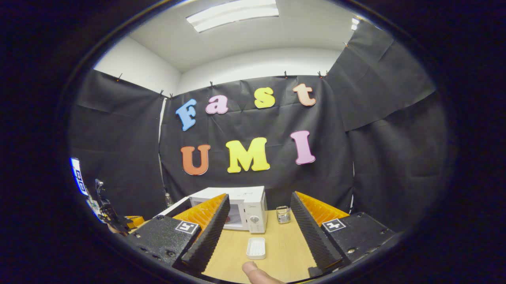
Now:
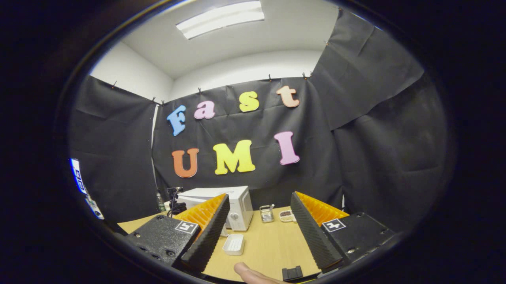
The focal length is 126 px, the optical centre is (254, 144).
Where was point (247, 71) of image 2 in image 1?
[259, 66]
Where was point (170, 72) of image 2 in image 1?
[179, 65]
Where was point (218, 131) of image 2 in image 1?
[232, 127]
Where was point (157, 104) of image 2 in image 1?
[165, 97]
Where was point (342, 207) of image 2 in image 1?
[350, 208]
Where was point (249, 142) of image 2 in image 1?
[264, 140]
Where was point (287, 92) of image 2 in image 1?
[304, 90]
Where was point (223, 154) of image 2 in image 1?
[236, 152]
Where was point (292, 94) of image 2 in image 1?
[309, 93]
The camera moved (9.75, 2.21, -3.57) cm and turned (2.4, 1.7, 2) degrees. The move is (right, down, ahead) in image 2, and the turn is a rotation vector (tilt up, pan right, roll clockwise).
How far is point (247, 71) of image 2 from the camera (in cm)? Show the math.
In image 1: (259, 66)
Lens distortion: too large to triangulate
Depth ≈ 160.3 cm
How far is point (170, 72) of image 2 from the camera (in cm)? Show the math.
In image 1: (179, 65)
Lens distortion: too large to triangulate
Depth ≈ 174.3 cm
